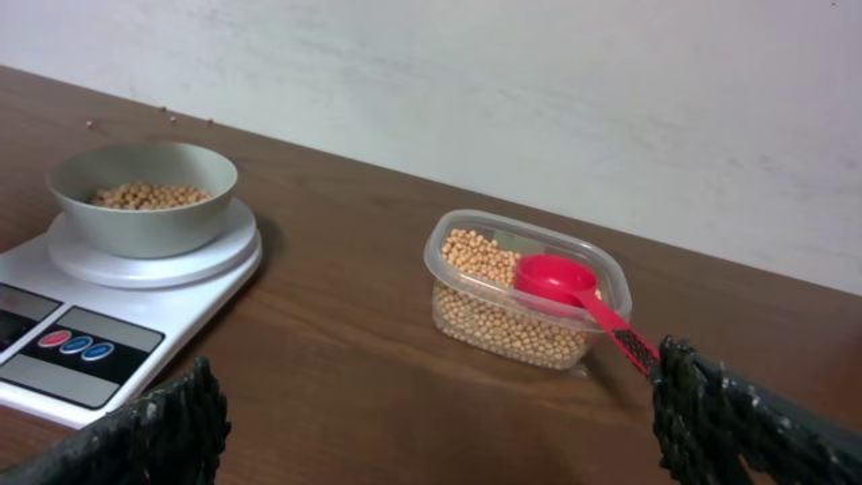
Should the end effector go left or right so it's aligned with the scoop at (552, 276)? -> right
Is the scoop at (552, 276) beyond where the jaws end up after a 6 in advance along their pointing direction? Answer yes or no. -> yes
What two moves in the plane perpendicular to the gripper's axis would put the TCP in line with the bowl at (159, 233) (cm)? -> 18 left, 4 down
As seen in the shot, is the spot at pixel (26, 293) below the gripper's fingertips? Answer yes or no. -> no
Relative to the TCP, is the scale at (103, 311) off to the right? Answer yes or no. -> no
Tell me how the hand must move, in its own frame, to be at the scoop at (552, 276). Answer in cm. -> 10 right, 10 down, 24 forward
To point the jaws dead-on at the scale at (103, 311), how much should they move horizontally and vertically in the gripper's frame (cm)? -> 21 left, 9 down
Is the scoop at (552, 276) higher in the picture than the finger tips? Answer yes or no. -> yes
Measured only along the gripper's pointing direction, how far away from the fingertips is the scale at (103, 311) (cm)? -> 16
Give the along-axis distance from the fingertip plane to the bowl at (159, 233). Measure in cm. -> 19
